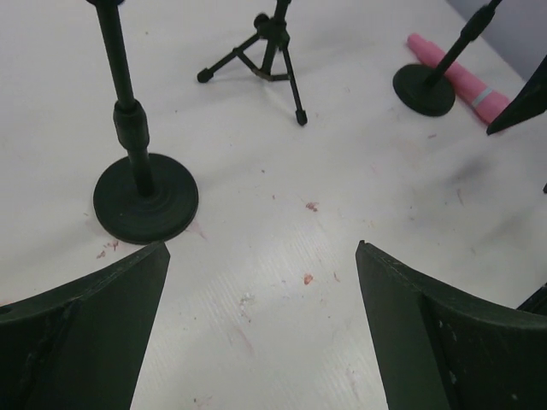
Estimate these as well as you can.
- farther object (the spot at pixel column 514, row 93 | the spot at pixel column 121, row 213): the spot at pixel column 514, row 93
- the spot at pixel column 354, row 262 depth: 39.9 centimetres
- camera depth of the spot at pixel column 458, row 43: 48.6 centimetres
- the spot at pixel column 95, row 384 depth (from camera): 9.1 centimetres
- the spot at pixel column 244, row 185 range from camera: 41.2 centimetres
